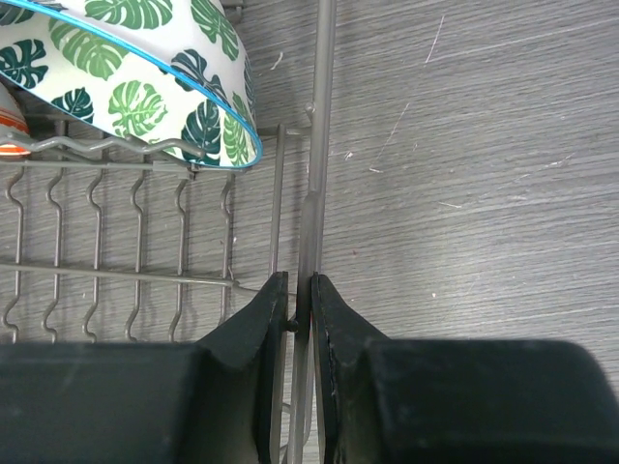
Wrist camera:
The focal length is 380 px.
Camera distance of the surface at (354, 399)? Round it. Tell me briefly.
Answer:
0.05 m.
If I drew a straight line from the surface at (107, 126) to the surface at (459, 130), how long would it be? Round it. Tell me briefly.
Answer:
About 0.20 m.
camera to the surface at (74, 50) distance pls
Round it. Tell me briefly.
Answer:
About 0.18 m from the camera.
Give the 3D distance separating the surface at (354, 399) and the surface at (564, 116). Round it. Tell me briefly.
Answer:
The distance is about 0.23 m.
